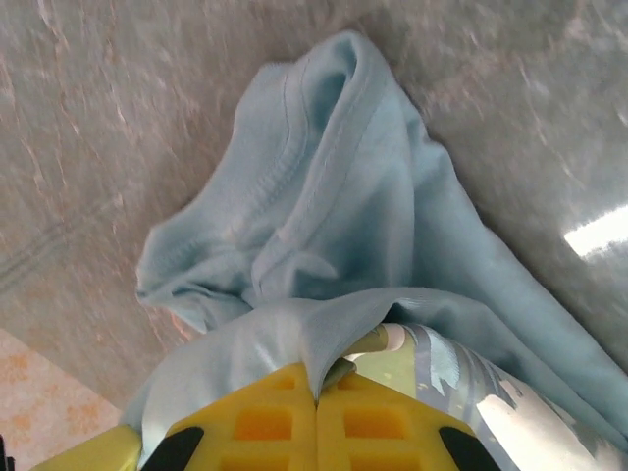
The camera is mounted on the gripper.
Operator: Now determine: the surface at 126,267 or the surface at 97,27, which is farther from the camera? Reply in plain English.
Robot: Measured from the camera, the farther of the surface at 126,267 and the surface at 97,27 is the surface at 126,267.
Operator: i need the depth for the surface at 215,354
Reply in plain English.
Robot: The surface at 215,354 sits 15.7 cm from the camera.
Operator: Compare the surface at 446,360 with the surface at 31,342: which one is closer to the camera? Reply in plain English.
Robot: In the depth comparison of the surface at 446,360 and the surface at 31,342, the closer one is the surface at 446,360.
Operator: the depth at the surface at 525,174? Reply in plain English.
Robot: Seen from the camera, the surface at 525,174 lies at a depth of 11.2 cm.
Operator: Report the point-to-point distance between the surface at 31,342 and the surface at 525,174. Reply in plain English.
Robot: The distance separating the surface at 31,342 and the surface at 525,174 is roughly 71.0 cm.
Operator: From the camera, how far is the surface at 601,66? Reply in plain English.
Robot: The depth at the surface at 601,66 is 8.9 cm.
